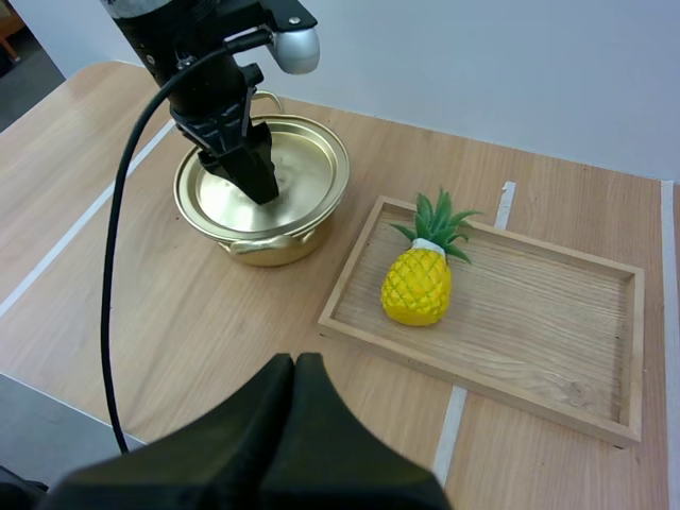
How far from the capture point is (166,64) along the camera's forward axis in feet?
0.83

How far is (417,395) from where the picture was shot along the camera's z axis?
348 millimetres

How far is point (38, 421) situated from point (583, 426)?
1250mm

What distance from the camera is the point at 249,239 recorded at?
1.141 feet

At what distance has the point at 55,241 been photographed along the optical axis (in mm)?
458

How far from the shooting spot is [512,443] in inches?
12.78

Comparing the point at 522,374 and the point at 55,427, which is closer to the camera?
the point at 522,374

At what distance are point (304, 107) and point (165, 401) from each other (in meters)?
0.41

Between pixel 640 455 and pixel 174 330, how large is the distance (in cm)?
40.7

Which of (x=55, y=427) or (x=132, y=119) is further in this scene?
(x=55, y=427)

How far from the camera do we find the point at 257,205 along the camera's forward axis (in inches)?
14.69

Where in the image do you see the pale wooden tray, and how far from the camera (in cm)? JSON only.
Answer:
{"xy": [553, 320], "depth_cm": 37.0}

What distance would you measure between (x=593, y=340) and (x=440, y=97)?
312 mm

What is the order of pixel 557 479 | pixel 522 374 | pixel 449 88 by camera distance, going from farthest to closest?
pixel 449 88 > pixel 522 374 > pixel 557 479

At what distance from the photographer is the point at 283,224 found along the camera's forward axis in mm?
364

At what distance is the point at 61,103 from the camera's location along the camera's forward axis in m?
0.60

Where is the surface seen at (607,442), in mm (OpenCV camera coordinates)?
(209, 145, 321)

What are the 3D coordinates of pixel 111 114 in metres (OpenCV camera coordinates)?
(-0.328, -0.205, 0.577)
